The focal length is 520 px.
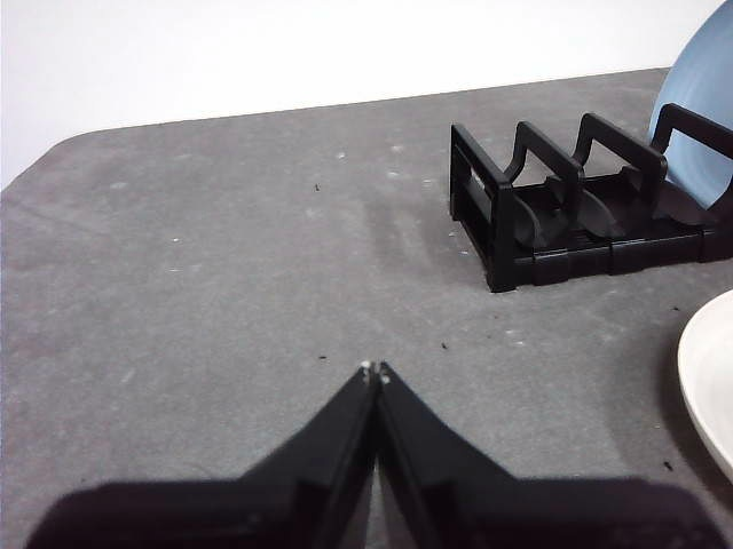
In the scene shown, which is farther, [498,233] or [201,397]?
[498,233]

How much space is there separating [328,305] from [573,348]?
15.5cm

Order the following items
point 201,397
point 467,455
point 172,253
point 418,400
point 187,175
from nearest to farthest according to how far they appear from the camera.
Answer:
1. point 467,455
2. point 418,400
3. point 201,397
4. point 172,253
5. point 187,175

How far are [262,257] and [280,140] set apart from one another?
26.7cm

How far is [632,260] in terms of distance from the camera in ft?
1.148

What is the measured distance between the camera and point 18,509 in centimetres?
23.9

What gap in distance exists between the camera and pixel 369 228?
0.433 meters

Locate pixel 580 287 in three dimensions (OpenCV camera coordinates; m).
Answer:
(0.135, 0.008, 0.345)

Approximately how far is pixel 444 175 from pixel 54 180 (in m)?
0.425

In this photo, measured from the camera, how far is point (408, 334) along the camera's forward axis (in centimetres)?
32.0

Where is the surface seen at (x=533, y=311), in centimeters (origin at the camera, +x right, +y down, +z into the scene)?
(10.0, 2.3, 32.9)

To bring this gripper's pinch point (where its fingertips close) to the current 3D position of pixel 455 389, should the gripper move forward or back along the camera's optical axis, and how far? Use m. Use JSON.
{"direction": "forward", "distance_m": 0.148}

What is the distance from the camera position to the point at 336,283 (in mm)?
371

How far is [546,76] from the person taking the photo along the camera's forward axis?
75.0 cm

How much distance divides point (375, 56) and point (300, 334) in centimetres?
51.0

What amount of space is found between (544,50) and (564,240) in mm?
491

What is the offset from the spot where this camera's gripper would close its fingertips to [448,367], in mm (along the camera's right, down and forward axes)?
(41, 26, 161)

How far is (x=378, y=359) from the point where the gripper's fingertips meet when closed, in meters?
0.172

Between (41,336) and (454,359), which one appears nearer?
(454,359)

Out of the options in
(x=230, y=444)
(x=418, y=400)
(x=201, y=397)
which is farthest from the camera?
(x=201, y=397)

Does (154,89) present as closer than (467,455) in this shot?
No

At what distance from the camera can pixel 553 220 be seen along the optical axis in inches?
14.91

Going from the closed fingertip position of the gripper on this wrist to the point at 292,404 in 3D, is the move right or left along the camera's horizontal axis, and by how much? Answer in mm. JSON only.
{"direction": "left", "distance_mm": 44}

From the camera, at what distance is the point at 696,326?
267 millimetres

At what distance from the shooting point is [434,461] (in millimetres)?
83

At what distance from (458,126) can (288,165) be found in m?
0.226

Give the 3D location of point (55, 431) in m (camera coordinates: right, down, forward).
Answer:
(-0.169, 0.083, 0.276)
